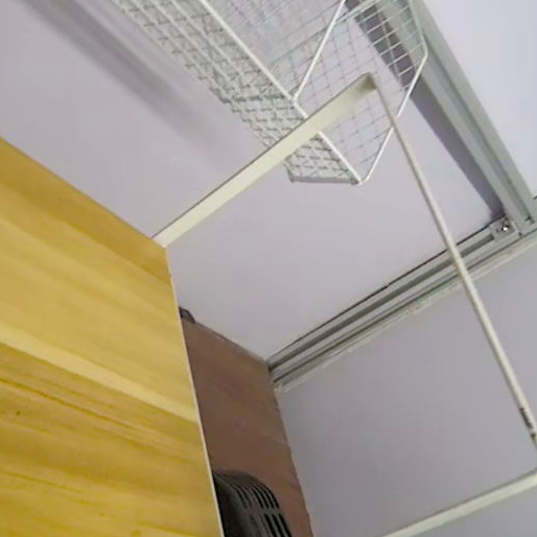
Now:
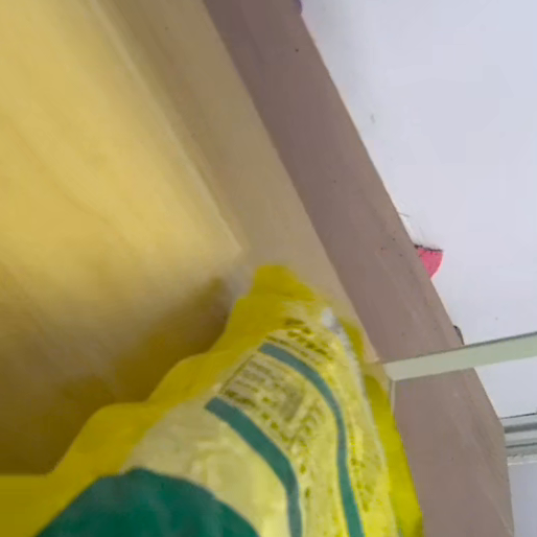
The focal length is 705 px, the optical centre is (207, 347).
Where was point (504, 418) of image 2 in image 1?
[270, 358]
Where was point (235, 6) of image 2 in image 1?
out of view
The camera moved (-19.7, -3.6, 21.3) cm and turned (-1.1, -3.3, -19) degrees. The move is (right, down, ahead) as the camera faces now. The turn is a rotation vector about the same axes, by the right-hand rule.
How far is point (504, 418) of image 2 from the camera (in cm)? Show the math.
In image 1: (270, 358)
Lens distortion: small
With the camera's turn undone = (270, 358) rotated by (1.1, 3.3, 19) degrees = (306, 371)
Parallax in x = 306 - 504 = -198 px
Pixels from centre = 306 - 207 = 99 px
Depth = (focal length * move right - pixels from centre * move ahead) / parallax = (705 * (-19.7) - 99 * 21.3) / (-198) = (-13888.5 - 2108.7) / (-198) = -15997.2 / (-198) = 80.8 cm
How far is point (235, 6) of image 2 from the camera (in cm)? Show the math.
In image 1: out of view, so can't triangulate
Depth by eye ~ 31.3 cm
